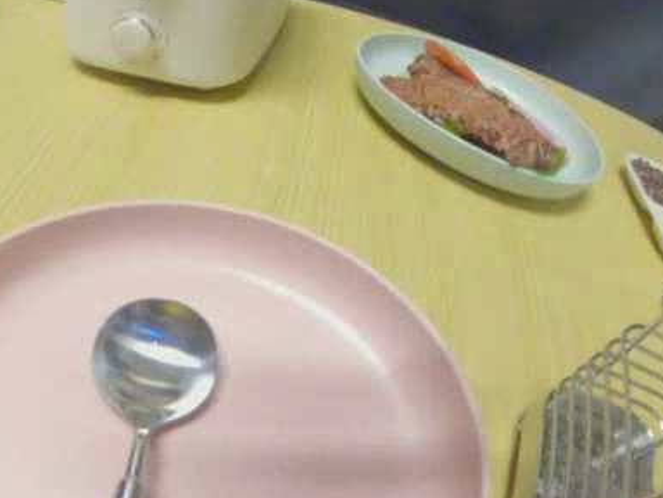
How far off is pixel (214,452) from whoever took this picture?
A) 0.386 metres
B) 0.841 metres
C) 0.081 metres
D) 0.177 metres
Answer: D) 0.177 metres
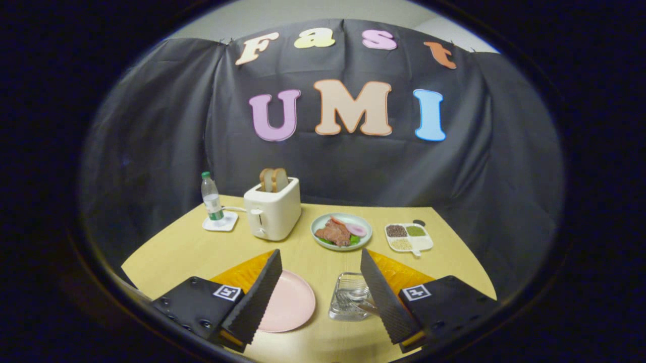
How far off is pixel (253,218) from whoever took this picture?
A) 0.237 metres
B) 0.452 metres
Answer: B) 0.452 metres
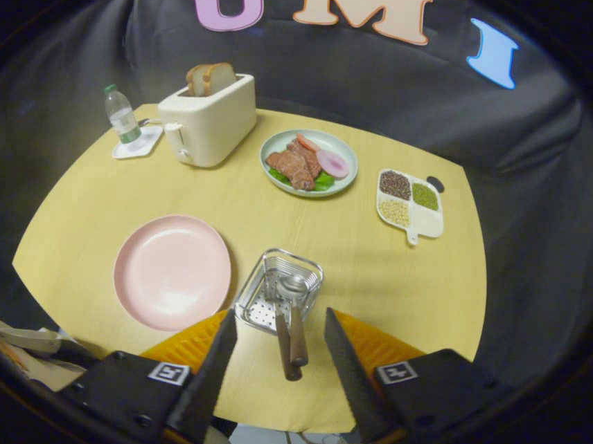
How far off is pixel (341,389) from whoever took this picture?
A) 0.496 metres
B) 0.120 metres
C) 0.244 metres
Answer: C) 0.244 metres
